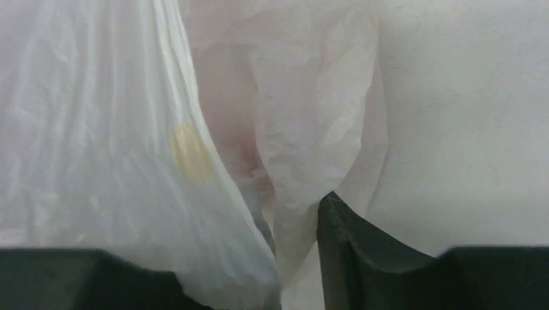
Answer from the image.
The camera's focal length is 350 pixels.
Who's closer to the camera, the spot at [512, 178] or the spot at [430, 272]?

The spot at [430, 272].

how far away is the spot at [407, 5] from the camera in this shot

About 21.1 centimeters.

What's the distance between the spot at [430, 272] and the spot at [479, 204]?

About 19.0 centimeters.

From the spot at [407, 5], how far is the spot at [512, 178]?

About 12.0 centimeters.

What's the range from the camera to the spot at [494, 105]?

About 19.3 centimeters.

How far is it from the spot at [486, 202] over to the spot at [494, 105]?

About 5.6 centimeters.

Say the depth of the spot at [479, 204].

About 19.0 centimeters.

